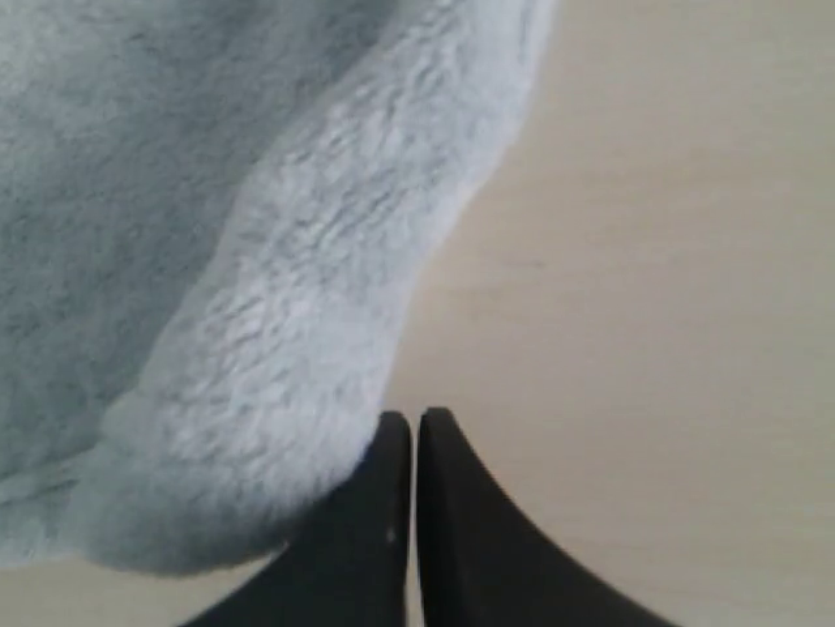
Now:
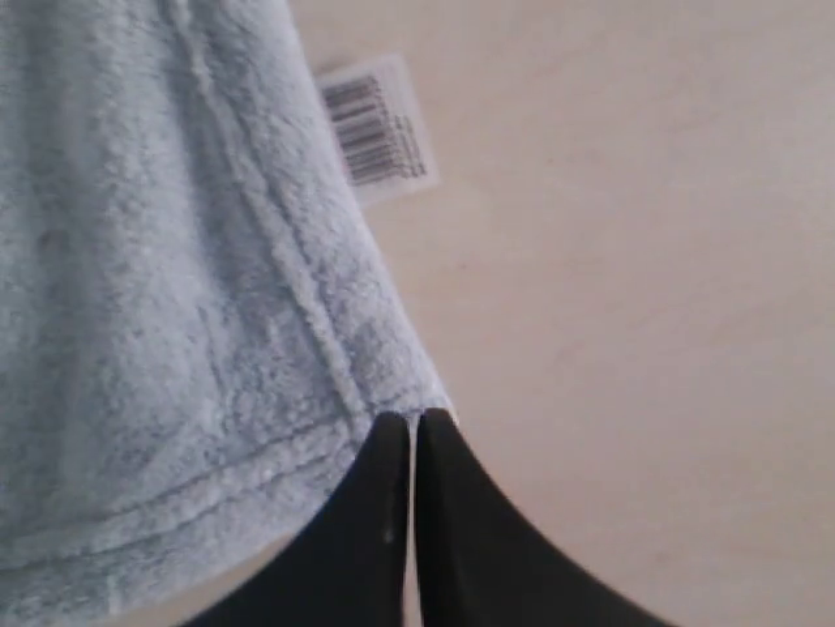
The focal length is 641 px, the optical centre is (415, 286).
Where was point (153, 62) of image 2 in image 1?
out of view
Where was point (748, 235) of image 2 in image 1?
out of view
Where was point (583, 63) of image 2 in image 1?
out of view
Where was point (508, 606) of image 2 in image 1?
on the gripper
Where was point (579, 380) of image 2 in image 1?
out of view
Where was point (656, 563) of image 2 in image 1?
out of view
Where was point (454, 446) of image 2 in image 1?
on the gripper
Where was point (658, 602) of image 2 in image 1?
out of view
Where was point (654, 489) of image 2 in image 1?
out of view
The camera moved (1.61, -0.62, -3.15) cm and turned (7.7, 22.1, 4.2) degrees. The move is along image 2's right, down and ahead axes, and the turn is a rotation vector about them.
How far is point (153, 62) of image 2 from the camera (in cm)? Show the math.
Same point in image 1: out of view, so can't triangulate
Depth: about 13.7 cm
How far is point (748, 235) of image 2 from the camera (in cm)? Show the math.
Same point in image 1: out of view, so can't triangulate
Depth: about 17.0 cm
